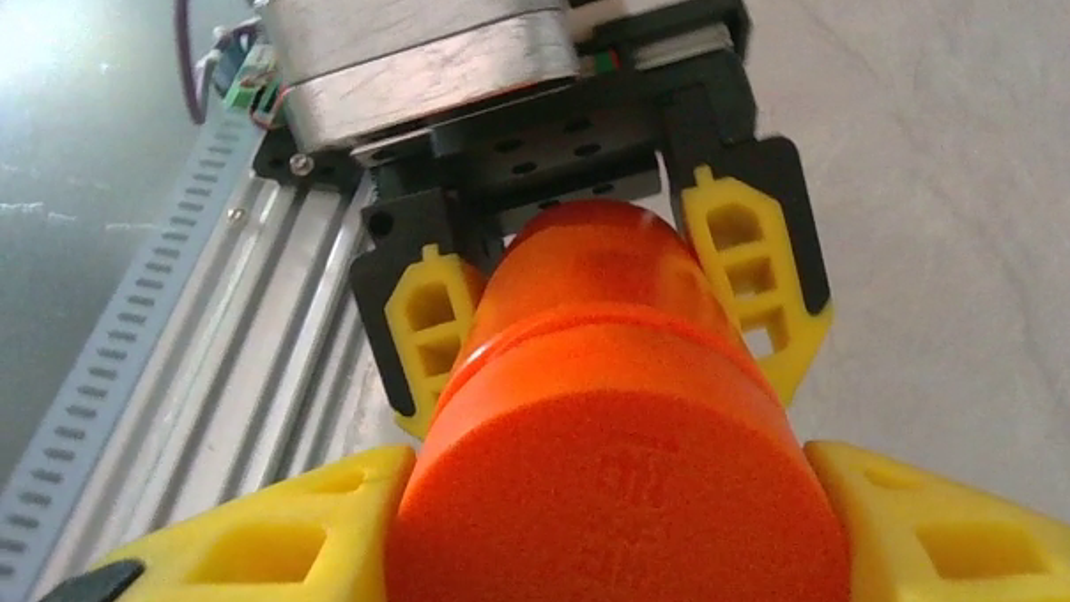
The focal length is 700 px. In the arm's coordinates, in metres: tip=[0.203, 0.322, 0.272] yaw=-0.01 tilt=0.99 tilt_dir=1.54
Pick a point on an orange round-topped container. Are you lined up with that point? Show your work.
Orange round-topped container: at (614, 489)
Where the gripper would land if lowered vertically: (568, 487)
Error right in the picture ≈ 0.003 m
Error up in the picture ≈ -0.005 m
Picture right, in the arm's axes = (cos(yaw), sin(yaw)) = (cos(-0.01), sin(-0.01)) = (1.000, -0.010)
Picture up, in the arm's axes = (-sin(yaw), cos(yaw)) = (0.010, 1.000)
Move = error right · picture right + error up · picture up = 0.003 · (1.000, -0.010) + (-0.005) · (0.010, 1.000) = (0.003, -0.005) m
Target = tip + move = (0.203, 0.322) + (0.003, -0.005) = (0.206, 0.317) m
Distance to move = √(0.003² + (-0.005)²) = 0.006 m
Lined up (within 0.02 m)? 0.006 < 0.02, so yes
